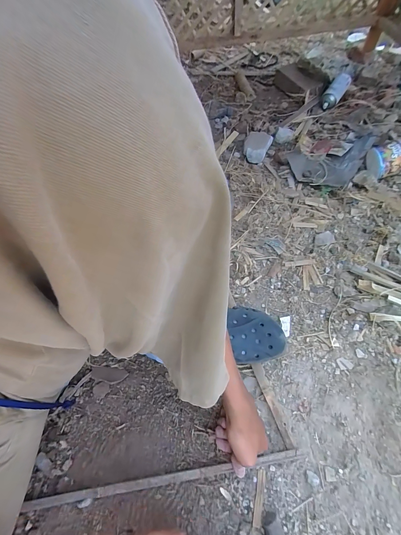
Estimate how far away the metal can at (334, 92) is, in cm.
100.5
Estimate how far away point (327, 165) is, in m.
0.781
